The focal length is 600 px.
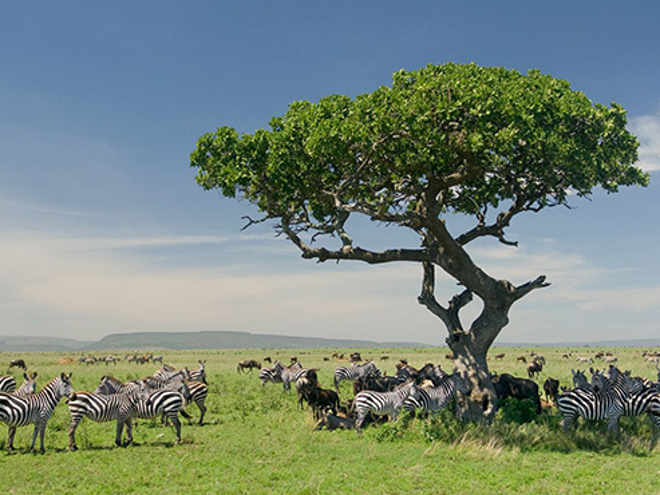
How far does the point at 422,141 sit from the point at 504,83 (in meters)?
3.18

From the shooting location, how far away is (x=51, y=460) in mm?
15961

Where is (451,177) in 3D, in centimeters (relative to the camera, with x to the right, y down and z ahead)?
(401, -232, 1973)

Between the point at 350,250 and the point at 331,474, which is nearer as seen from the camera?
the point at 331,474

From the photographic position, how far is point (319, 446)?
17.8 meters

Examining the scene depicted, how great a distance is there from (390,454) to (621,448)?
6711 mm

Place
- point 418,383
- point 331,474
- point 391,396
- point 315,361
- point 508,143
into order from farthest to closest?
point 315,361, point 418,383, point 391,396, point 508,143, point 331,474

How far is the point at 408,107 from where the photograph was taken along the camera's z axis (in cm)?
1766

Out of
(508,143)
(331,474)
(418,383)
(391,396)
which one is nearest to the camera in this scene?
(331,474)

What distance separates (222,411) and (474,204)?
13.7 metres

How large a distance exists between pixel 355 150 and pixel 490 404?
976cm

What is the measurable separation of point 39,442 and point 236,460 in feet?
24.0

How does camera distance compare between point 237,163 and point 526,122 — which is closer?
point 526,122

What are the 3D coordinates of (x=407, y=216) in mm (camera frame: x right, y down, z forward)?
(2676, -1088, 20614)

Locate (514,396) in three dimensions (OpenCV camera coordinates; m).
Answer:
(7.72, 6.23, 25.06)

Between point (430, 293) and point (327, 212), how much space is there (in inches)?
225

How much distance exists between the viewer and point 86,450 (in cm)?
1734

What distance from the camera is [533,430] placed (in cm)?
1844

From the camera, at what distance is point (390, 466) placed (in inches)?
596

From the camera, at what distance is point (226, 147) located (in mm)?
21503

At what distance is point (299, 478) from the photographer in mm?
14067

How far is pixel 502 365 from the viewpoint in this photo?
59949 millimetres

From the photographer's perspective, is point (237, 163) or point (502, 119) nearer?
point (502, 119)
